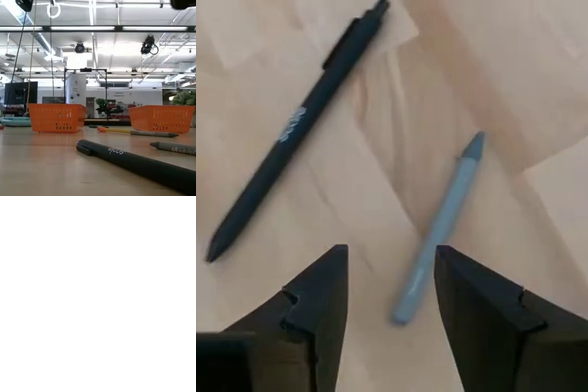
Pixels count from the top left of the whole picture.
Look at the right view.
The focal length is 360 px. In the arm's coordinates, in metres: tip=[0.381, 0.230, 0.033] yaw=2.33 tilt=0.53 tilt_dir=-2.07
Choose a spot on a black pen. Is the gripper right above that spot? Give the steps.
Black pen: pixel (294, 130)
Where the gripper would land: (406, 256)
Error right in the image ~ -0.048 m
Error up in the image ~ 0.055 m
Image right, in the arm's axes = (cos(yaw), sin(yaw)) = (cos(2.33), sin(2.33)) = (-0.688, 0.725)
Image up, in the arm's axes = (-sin(yaw), cos(yaw)) = (-0.725, -0.688)
Move = error right * image right + error up * image up = -0.048 * (-0.688, 0.725) + 0.055 * (-0.725, -0.688) = (-0.007, -0.073) m
New position = tip + move = (0.381, 0.230) + (-0.007, -0.073) = (0.374, 0.157) m
Length of the move = sqrt((-0.007)**2 + (-0.073)**2) = 0.073 m
Lined up (within 0.02 m)? 0.073 >= 0.02, so no
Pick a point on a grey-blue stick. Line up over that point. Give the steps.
Grey-blue stick: pixel (440, 230)
Where the gripper would land: (406, 256)
Error right in the image ~ 0.015 m
Error up in the image ~ 0.010 m
Image right, in the arm's axes = (cos(yaw), sin(yaw)) = (cos(2.33), sin(2.33)) = (-0.688, 0.725)
Image up, in the arm's axes = (-sin(yaw), cos(yaw)) = (-0.725, -0.688)
Move = error right * image right + error up * image up = 0.015 * (-0.688, 0.725) + 0.010 * (-0.725, -0.688) = (-0.018, 0.004) m
New position = tip + move = (0.381, 0.230) + (-0.018, 0.004) = (0.363, 0.234) m
Length of the move = sqrt((-0.018)**2 + 0.004**2) = 0.018 m
Lined up before the move (within 0.02 m)? 0.018 < 0.02, so yes
